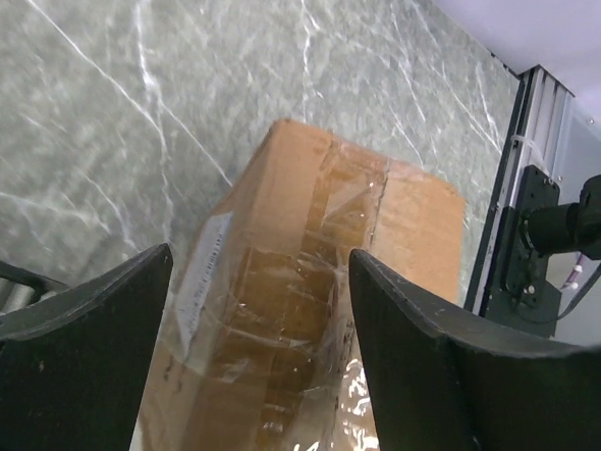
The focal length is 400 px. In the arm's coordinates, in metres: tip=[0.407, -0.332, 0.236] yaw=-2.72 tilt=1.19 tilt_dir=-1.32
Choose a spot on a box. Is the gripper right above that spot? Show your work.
Box: at (256, 368)
Where the gripper would land: (255, 256)
Offset right in the picture ≈ 0.002 m
Offset up in the picture ≈ -0.040 m
Picture right, in the arm's axes = (cos(yaw), sin(yaw)) = (cos(-2.72), sin(-2.72)) = (-0.912, -0.409)
Picture up, in the arm's axes = (-sin(yaw), cos(yaw)) = (0.409, -0.912)
Move = offset right × picture right + offset up × picture up = 0.002 × (-0.912, -0.409) + (-0.040) × (0.409, -0.912) = (-0.018, 0.036) m
Goal = tip + move = (0.407, -0.332) + (-0.018, 0.036) = (0.389, -0.296) m
Distance to move = √((-0.018)² + 0.036²) = 0.040 m
Lined up (within 0.02 m)? 0.040 ≥ 0.02, so no
